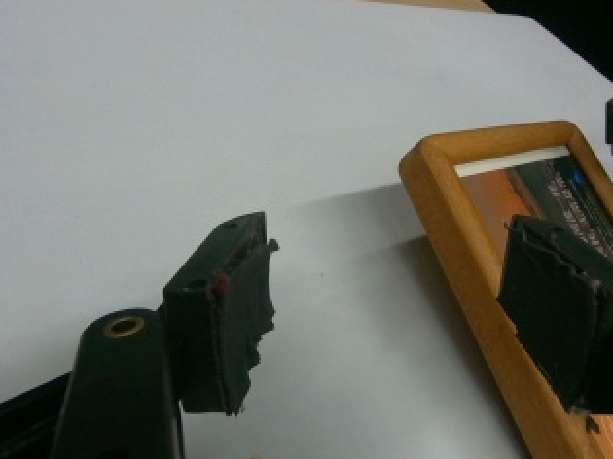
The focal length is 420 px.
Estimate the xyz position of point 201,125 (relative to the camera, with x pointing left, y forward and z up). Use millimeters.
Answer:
(55, 232, 56)

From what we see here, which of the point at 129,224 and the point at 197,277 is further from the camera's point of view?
the point at 129,224

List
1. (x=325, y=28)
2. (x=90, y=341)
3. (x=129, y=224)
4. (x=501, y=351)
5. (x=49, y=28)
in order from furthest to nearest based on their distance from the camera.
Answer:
(x=325, y=28) → (x=49, y=28) → (x=129, y=224) → (x=501, y=351) → (x=90, y=341)

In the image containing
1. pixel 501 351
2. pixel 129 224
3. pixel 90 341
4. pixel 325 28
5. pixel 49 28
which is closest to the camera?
pixel 90 341

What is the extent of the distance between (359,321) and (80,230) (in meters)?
0.12

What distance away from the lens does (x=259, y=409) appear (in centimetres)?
14.8

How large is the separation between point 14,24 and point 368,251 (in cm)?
22.9

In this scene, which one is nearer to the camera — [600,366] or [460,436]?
[600,366]

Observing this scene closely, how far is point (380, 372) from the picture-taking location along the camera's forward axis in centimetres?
16.7

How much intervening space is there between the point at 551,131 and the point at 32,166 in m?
0.24

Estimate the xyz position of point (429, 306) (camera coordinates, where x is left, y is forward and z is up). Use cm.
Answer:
(-5.8, 19.4, -3.6)

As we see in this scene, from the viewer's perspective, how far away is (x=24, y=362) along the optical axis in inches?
5.55

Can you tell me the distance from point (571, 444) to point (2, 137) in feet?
0.83

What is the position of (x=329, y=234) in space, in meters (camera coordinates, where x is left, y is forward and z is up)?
(-0.012, 0.206, -0.002)

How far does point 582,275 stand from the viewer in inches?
2.74

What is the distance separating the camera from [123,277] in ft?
0.55

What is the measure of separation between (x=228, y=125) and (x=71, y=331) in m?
0.13

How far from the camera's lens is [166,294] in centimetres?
7.2

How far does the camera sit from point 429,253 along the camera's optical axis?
21.5 centimetres

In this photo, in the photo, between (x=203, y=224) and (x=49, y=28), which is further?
(x=49, y=28)

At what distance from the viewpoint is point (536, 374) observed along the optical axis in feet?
0.44

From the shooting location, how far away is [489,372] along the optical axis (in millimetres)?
179
